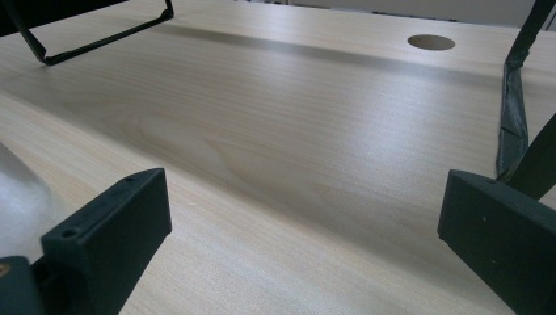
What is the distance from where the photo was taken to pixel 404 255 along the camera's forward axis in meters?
0.145

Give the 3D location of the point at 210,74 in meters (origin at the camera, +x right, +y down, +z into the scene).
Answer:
(-0.071, -0.089, 0.304)

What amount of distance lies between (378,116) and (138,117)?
20.6 cm

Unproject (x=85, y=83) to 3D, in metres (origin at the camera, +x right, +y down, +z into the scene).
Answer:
(-0.205, -0.079, 0.303)

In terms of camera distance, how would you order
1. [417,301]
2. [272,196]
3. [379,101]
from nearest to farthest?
[417,301]
[272,196]
[379,101]

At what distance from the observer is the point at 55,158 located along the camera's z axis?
0.215 m

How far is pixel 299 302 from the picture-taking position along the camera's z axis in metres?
0.131

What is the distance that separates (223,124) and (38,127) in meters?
0.163

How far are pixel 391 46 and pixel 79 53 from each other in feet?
1.299

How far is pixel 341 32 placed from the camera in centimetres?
37.5

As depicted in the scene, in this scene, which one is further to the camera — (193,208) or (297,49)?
(297,49)

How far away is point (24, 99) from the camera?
285 mm

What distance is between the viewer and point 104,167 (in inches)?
8.04

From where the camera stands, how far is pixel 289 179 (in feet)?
0.615

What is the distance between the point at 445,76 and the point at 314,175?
18.8cm

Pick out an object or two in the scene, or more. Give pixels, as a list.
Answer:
- white jar (20, 197)

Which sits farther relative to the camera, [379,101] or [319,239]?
[379,101]

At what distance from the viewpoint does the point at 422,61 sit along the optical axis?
30.5cm
